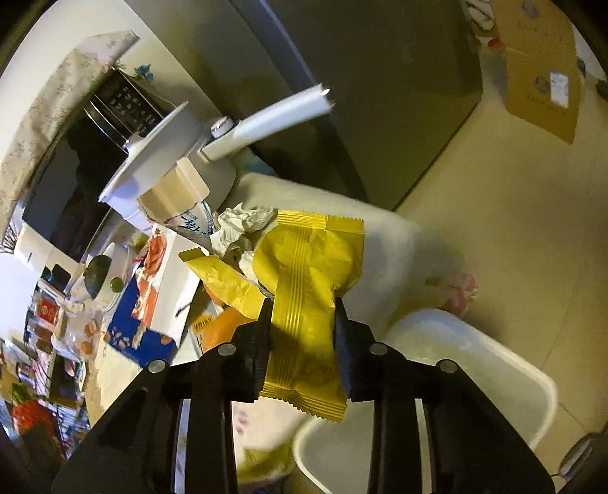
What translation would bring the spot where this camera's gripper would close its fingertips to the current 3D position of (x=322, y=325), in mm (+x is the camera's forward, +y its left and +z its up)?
(-26, -7, 1)

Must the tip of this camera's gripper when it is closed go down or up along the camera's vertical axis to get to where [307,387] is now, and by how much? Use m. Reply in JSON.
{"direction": "down", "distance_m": 0.024}

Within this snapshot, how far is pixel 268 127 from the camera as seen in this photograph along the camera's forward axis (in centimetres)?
28.0

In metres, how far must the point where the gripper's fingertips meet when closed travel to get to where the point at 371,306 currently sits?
0.080

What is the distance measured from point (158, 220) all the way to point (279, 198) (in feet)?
0.566

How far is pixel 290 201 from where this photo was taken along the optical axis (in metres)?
0.306

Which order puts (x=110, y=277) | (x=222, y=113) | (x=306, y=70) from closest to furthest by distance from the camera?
(x=306, y=70) → (x=110, y=277) → (x=222, y=113)

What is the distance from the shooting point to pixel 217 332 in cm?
19.2

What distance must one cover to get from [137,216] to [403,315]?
0.390 m

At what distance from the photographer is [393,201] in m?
0.521

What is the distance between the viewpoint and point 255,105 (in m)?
0.460

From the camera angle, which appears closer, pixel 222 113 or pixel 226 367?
pixel 226 367

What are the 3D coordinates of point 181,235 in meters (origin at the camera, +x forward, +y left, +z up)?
(0.246, 0.141, 0.015)

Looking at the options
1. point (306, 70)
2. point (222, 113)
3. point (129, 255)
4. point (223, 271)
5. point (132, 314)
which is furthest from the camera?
point (222, 113)

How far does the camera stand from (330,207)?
0.876 feet

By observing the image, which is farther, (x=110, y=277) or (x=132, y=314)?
(x=110, y=277)

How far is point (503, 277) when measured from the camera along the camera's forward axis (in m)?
0.368

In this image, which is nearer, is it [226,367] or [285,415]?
[226,367]

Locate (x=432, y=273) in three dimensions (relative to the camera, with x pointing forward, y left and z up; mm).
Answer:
(215, -132, -25)

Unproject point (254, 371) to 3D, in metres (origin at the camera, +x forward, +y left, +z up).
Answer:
(0.070, 0.017, -0.042)

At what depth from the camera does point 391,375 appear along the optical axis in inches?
2.47

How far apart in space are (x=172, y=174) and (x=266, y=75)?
0.760 feet

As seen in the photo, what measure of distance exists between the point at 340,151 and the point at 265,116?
0.159 metres

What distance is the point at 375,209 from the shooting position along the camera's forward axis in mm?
236

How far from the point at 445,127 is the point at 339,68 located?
1.445 feet

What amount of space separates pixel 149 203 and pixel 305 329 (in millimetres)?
282

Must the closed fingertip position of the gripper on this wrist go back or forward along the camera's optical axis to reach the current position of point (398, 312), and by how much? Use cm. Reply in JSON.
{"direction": "forward", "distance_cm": 7.7}
